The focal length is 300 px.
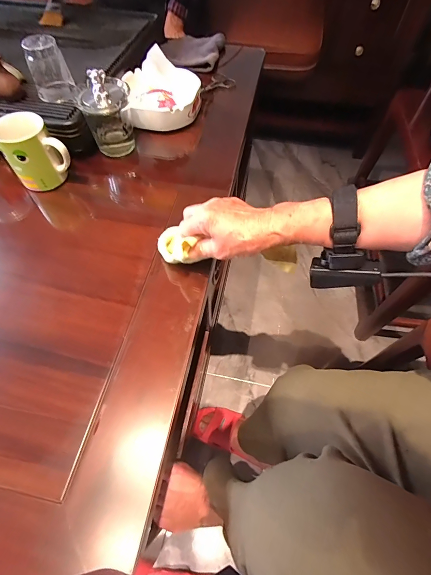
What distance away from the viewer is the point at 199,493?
46.7 centimetres

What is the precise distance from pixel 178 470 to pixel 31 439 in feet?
0.808

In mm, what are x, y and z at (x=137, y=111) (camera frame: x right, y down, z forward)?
(-142, -322, 550)

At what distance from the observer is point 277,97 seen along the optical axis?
3.942 ft

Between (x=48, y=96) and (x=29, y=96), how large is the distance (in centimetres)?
4.9

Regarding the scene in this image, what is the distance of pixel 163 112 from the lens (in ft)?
1.800

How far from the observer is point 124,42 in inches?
26.57

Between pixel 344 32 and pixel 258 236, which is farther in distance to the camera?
pixel 344 32

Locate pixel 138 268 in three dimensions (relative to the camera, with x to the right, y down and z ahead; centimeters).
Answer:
(-10.9, -2.7, 42.1)

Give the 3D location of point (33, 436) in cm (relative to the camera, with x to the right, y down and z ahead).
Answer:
(-19.4, 15.9, 31.3)

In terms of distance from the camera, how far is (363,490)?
190mm

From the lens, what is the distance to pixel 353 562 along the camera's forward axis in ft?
0.510

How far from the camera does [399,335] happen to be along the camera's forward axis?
0.913m

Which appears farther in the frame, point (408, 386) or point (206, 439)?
point (206, 439)

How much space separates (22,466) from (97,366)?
0.117m

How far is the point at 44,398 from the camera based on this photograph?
0.333m

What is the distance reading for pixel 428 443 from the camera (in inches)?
11.95

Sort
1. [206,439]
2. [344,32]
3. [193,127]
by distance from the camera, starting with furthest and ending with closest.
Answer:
[344,32] > [206,439] > [193,127]

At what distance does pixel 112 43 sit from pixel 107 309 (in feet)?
2.088

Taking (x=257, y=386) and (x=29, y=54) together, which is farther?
(x=257, y=386)

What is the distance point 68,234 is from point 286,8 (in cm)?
147.9

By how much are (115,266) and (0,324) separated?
16.0cm

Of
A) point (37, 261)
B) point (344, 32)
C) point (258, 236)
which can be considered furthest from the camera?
point (344, 32)
